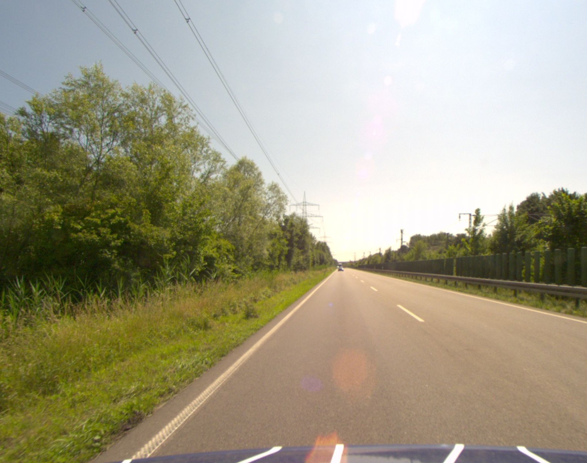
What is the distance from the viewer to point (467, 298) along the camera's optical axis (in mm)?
15107

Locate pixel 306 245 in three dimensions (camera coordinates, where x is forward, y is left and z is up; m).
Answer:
(62.67, -2.60, -2.55)

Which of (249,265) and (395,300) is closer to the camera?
(395,300)

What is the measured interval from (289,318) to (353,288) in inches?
523

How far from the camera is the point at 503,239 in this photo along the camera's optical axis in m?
19.9

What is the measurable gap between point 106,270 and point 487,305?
1396cm

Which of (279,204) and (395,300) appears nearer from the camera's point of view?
(395,300)

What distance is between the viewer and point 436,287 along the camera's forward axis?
22107 mm

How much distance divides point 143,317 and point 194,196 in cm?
1173

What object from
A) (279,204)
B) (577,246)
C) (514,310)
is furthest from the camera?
(279,204)

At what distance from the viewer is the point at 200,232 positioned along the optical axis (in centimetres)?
1627

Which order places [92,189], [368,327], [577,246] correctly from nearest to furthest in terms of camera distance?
[368,327] → [577,246] → [92,189]

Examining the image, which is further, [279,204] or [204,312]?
[279,204]

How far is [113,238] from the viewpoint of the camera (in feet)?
41.6

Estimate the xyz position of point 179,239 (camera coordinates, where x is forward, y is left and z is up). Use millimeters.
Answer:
(14954, 4463, -381)

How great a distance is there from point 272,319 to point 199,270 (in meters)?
7.43

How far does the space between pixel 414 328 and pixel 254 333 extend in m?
4.08

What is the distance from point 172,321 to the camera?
9182 mm

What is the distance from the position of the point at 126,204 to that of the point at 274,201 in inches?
700

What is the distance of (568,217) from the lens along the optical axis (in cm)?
1392

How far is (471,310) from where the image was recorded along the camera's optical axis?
1116 cm

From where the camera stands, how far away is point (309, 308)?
13.9m

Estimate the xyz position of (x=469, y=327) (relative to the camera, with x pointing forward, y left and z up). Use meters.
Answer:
(8.18, -4.42, -2.39)
